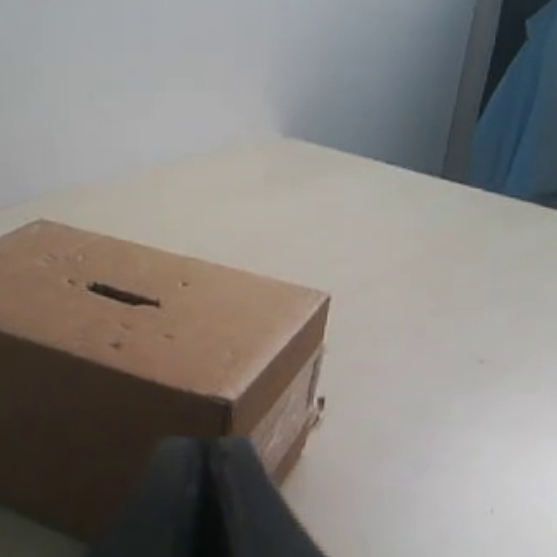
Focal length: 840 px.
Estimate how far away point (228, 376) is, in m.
0.366
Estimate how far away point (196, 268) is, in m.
0.469
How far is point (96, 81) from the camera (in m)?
0.852
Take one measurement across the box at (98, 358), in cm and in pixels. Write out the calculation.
Physical span ≈ 16.4 cm
Edge pixels: (55, 529), (129, 242)
Span in pixels = √((129 - 55)² + (529 - 242)²) = 296 px
